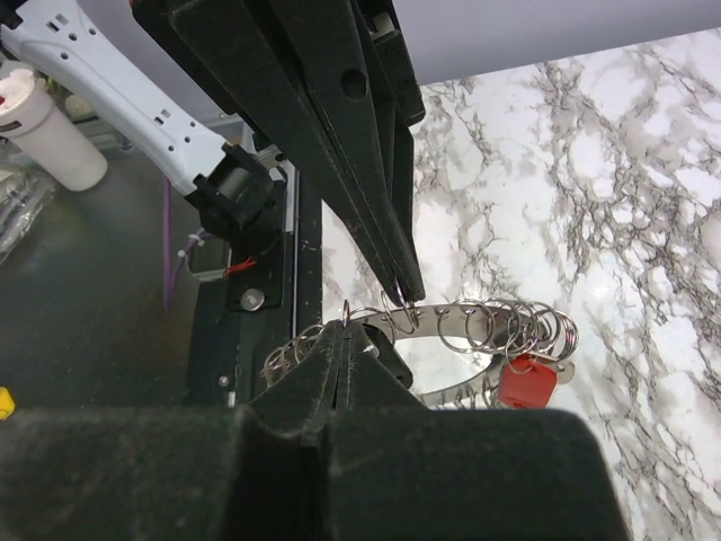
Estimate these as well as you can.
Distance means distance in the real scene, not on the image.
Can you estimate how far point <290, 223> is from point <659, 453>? That's roughly 47.7 cm.
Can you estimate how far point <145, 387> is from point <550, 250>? That's roughly 49.5 cm.
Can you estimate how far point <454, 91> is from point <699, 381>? That's roughly 48.7 cm.
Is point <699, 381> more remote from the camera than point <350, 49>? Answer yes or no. Yes
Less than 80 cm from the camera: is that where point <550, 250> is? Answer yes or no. Yes
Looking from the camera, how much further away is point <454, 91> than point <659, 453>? Point <454, 91> is 27.8 cm farther back.
